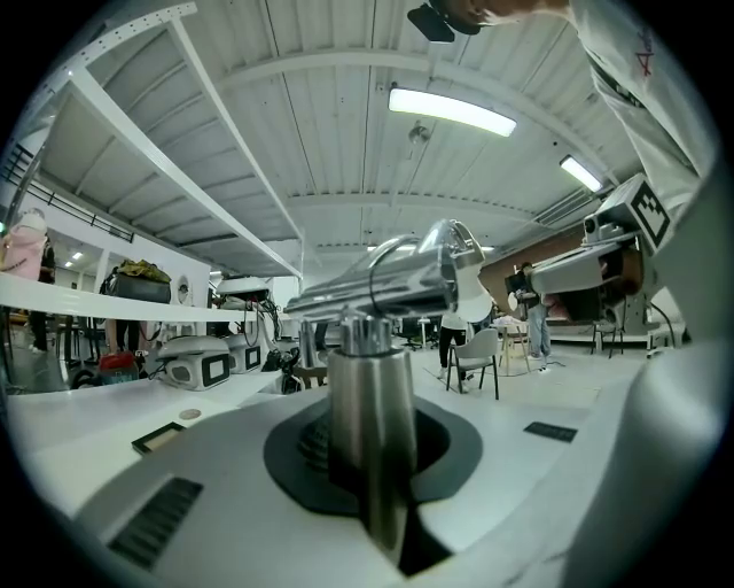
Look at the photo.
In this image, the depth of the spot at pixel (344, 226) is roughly 3.48 m.
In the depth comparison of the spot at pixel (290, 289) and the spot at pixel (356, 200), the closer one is the spot at pixel (356, 200).
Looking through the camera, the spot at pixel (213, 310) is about 0.56 m away.
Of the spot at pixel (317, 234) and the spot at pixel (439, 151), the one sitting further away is the spot at pixel (317, 234).
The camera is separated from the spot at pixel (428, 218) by 3.21 m.
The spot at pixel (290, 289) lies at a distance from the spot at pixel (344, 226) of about 2.81 m.
